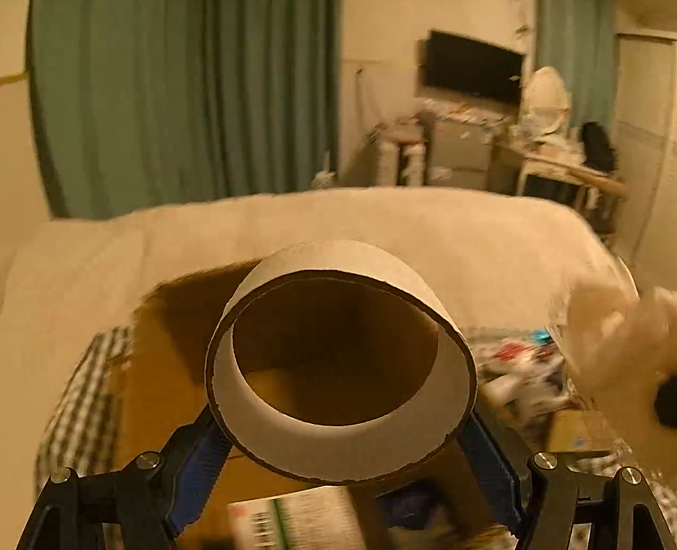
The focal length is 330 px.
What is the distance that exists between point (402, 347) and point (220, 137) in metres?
2.22

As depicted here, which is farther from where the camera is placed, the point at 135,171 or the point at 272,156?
the point at 272,156

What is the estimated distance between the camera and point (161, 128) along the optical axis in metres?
1.35

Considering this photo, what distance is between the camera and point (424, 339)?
257 millimetres

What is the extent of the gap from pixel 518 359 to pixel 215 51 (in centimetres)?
233.9

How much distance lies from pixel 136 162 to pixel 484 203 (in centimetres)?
132.6

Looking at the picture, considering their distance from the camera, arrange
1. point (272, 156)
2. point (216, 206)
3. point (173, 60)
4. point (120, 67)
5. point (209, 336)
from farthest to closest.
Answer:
1. point (272, 156)
2. point (173, 60)
3. point (120, 67)
4. point (216, 206)
5. point (209, 336)

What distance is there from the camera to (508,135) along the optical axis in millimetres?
1931

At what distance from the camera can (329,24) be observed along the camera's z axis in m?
1.70

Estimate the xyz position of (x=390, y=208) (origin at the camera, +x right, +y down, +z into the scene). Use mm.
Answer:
(92, -118, 580)

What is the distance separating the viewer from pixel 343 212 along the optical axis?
0.58 metres

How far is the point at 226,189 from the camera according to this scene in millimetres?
2260

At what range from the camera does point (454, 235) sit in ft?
1.69

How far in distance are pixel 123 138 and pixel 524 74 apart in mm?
2443

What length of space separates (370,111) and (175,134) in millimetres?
1218

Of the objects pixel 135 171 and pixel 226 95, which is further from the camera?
pixel 226 95

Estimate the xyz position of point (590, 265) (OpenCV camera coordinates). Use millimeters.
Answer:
(501, -32, 528)

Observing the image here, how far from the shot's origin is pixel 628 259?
1.86 m

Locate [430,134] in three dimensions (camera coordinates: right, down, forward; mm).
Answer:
(530, -834, 1790)

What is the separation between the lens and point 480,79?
1838mm

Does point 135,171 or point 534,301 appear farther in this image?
point 135,171

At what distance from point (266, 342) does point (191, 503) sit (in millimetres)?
258

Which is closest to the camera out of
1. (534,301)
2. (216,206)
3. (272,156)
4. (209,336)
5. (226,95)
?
(209,336)
